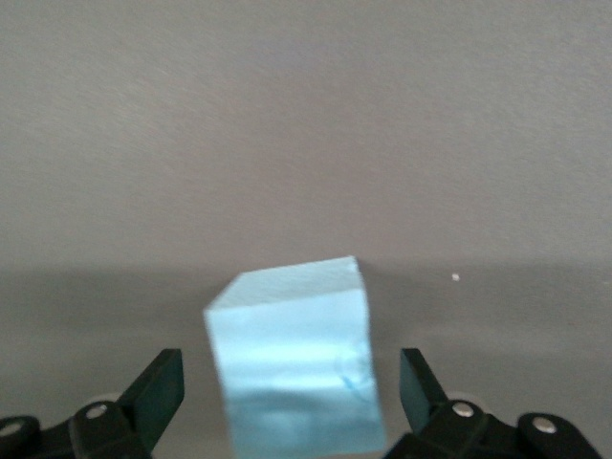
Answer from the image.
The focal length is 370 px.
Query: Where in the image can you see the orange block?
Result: not found
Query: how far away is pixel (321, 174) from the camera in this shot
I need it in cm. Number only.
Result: 18.1
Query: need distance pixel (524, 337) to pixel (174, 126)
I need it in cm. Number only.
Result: 20.4
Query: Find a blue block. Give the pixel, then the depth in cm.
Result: (292, 368), 13.0 centimeters
